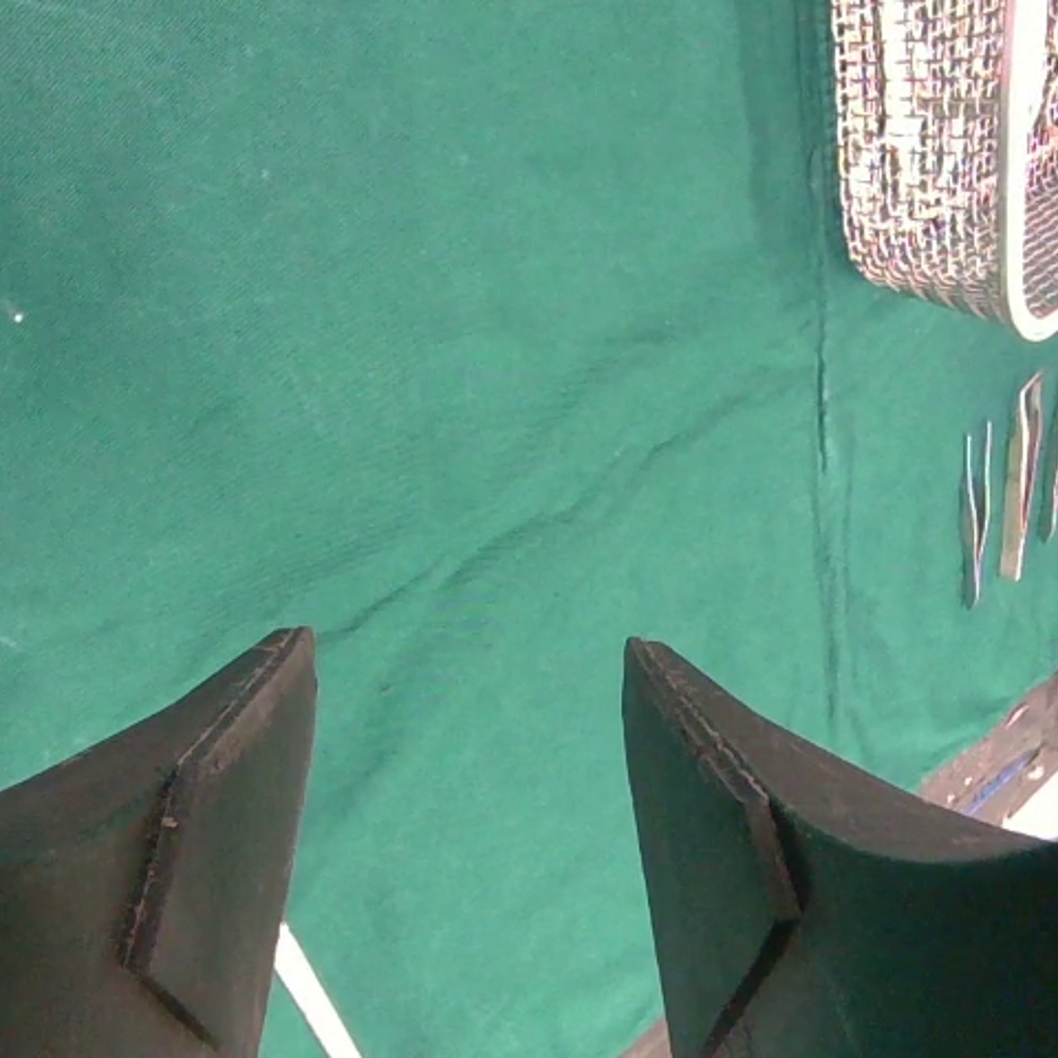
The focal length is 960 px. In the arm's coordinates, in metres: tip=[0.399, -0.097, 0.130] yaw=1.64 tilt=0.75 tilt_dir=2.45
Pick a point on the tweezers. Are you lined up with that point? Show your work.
Tweezers: pixel (977, 479)
Going straight down, the gripper lands at: (227, 475)
Error right in the picture ~ 0.352 m
Error up in the picture ~ -0.061 m
Picture right, in the arm's axes = (cos(yaw), sin(yaw)) = (cos(1.64), sin(1.64)) = (-0.069, 0.998)
Picture up, in the arm's axes = (-sin(yaw), cos(yaw)) = (-0.998, -0.069)
Move = error right * picture right + error up * picture up = 0.352 * (-0.069, 0.998) + (-0.061) * (-0.998, -0.069) = (0.037, 0.356) m
New position = tip + move = (0.399, -0.097) + (0.037, 0.356) = (0.436, 0.259) m
Distance to move = sqrt(0.037**2 + 0.356**2) = 0.358 m
Lined up (within 0.02 m)? 0.358 >= 0.02, so no
